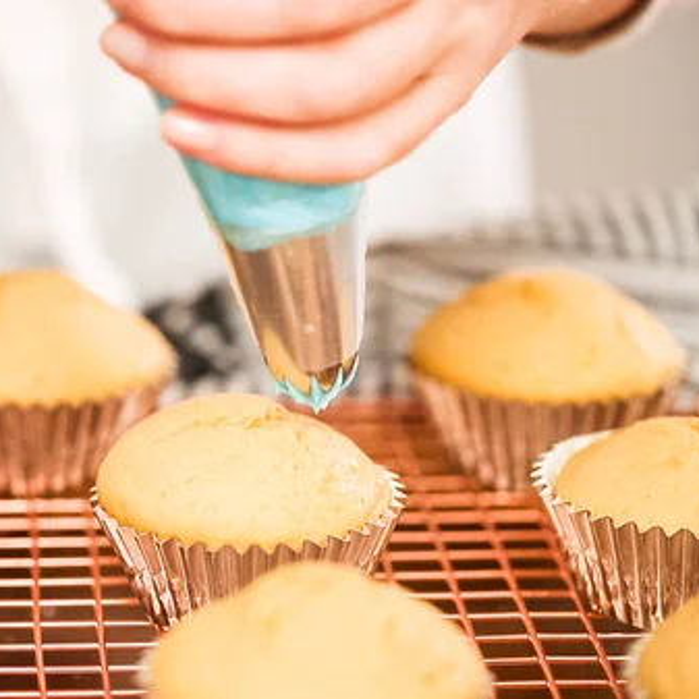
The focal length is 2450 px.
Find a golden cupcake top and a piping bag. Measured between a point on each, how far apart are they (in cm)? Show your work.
Golden cupcake top: at (241, 476), depth ≈ 56.4 cm
Piping bag: at (293, 274), depth ≈ 47.6 cm
Gap across the image ≈ 4.4 cm
Depth gap = 56.4 − 47.6 = 8.8 cm
Total distance = √(gap across the image² + depth gap²) = √(4.4² + 8.8²) = 9.8 cm
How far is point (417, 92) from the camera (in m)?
0.503
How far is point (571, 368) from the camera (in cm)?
65.2
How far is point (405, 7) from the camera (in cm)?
48.7
